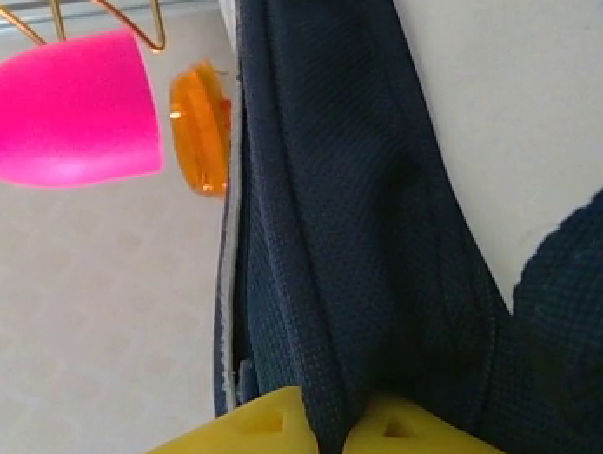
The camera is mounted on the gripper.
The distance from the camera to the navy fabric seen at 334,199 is 91 millimetres.
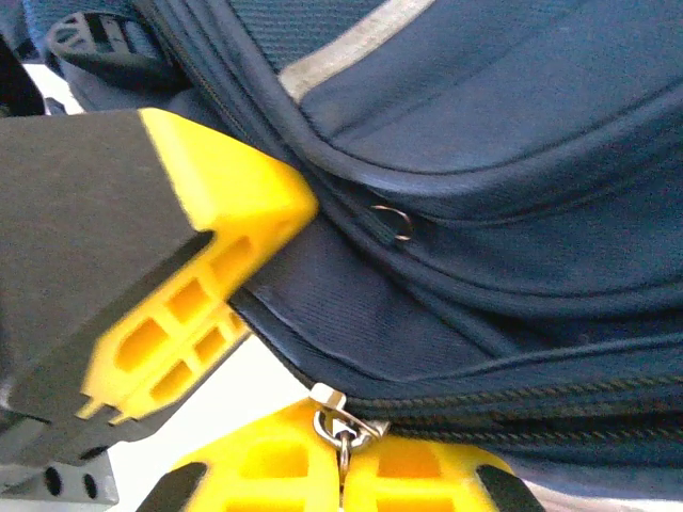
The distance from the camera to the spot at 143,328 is 76 millimetres.
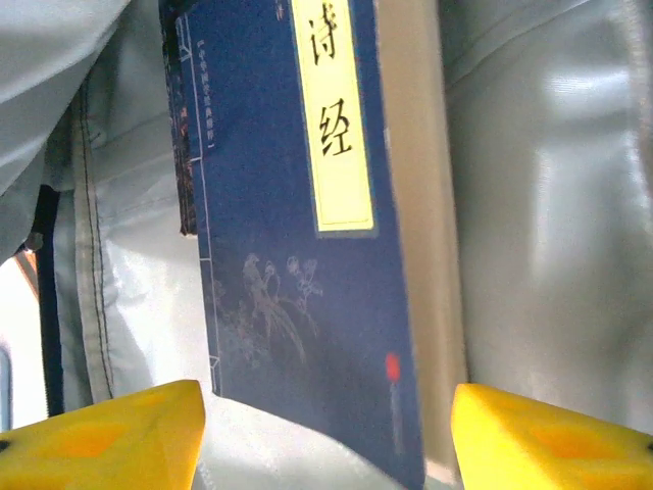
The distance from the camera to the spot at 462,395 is 86 millimetres.
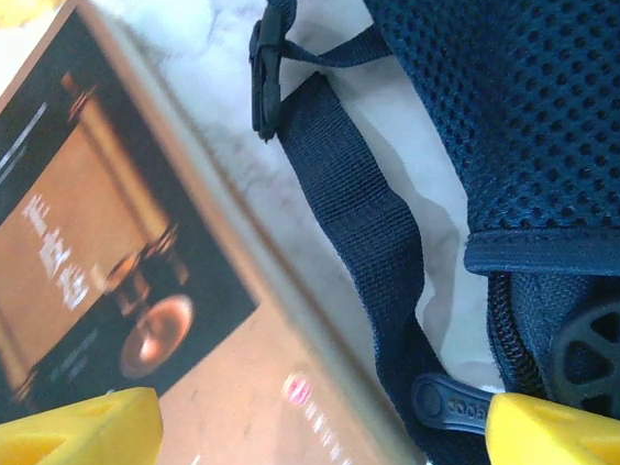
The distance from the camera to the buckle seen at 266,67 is 140 millimetres.
